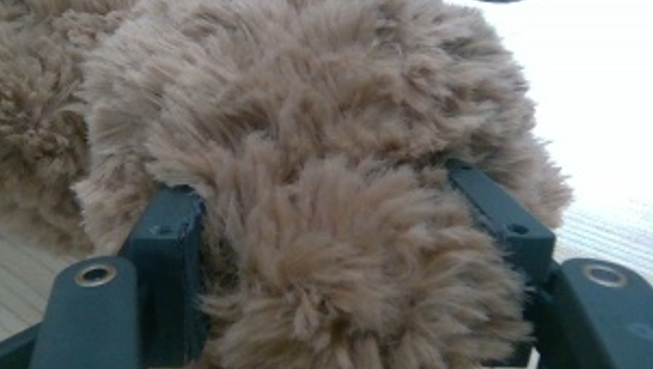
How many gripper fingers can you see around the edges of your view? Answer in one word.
Two
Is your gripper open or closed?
My gripper is open, with its fingers spread apart around part of something furry.
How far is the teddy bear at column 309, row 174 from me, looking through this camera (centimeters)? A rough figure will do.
8
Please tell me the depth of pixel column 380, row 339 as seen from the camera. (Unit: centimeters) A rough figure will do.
7
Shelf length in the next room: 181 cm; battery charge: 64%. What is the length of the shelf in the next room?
The shelf in the next room is 181 cm long.
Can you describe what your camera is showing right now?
A fluffy light brown object, possibly a stuffed toy, is seen up close with part of it between two dark gripper fingers.
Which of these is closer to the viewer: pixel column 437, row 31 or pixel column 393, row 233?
pixel column 393, row 233
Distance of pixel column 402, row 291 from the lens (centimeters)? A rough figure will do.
7
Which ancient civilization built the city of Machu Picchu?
Machu Picchu was built by the Inca civilization.
